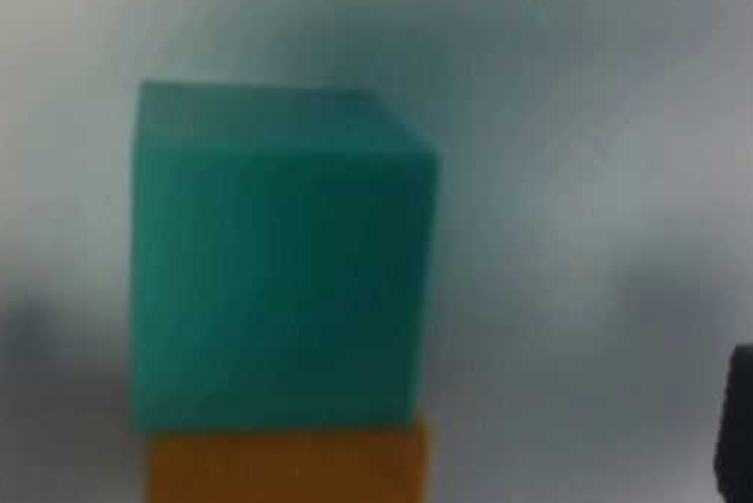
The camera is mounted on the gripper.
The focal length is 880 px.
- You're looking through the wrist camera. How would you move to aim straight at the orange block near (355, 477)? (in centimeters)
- right 0.2 cm, then down 1.1 cm
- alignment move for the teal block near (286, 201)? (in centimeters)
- left 0.7 cm, then up 2.9 cm
